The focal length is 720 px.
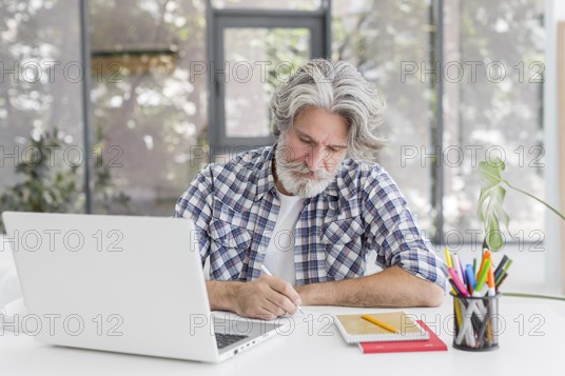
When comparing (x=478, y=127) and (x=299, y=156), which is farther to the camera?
(x=478, y=127)

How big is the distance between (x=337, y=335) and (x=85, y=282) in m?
0.51

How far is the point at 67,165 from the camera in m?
5.36

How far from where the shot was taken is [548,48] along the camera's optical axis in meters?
4.14

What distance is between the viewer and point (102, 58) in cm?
564

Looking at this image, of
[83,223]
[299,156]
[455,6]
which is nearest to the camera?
[83,223]

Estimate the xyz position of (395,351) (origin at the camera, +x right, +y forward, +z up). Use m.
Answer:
(0.21, 1.34, -0.30)

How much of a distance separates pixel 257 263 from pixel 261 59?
3.36 meters

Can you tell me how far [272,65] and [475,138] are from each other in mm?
1620

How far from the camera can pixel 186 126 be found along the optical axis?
567 cm

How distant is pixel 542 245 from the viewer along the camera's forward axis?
5.00 metres

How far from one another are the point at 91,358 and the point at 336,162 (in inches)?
40.1

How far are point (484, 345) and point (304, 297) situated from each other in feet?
1.94

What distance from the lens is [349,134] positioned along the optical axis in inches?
84.2

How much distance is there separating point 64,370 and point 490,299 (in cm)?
78

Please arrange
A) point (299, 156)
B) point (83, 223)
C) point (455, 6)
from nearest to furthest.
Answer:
1. point (83, 223)
2. point (299, 156)
3. point (455, 6)

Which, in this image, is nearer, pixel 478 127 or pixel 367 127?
pixel 367 127

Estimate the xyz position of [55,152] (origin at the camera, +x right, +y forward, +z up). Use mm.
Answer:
(-1692, 5407, 267)

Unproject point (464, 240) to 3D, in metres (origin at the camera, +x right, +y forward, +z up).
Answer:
(1.32, 5.23, -0.38)

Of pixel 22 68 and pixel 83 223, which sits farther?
pixel 22 68

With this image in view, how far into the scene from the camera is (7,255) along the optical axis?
467 cm

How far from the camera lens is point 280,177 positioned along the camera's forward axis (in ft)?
7.16

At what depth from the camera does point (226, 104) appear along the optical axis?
213 inches
